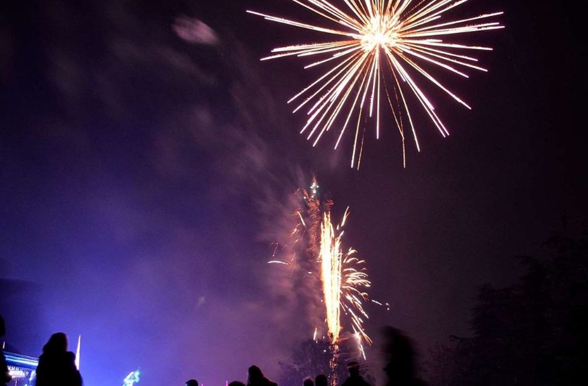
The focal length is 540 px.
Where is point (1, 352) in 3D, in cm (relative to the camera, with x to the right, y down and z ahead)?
(-320, 174, 598)

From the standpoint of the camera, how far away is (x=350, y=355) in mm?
63815

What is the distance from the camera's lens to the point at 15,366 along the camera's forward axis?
26.3 m

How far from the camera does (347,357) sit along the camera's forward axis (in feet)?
214

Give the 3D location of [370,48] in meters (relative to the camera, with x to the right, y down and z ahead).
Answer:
(2.68, -5.05, 18.67)

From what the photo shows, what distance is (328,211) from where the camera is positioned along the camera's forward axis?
3831 cm

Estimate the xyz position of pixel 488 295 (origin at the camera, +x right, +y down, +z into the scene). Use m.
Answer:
(14.69, 7.73, 41.19)

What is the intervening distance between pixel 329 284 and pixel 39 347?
131 ft

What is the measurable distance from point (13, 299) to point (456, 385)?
46.4 meters

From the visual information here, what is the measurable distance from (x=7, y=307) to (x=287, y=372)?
112ft

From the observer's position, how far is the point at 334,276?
114 feet

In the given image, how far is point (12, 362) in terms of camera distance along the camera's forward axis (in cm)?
2476

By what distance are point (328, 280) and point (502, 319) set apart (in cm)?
1399

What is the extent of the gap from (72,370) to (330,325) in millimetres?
29205

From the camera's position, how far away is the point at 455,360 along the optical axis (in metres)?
49.0

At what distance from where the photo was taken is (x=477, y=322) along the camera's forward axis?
134 ft

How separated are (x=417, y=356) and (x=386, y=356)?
1.29ft

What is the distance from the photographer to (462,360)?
45.0m
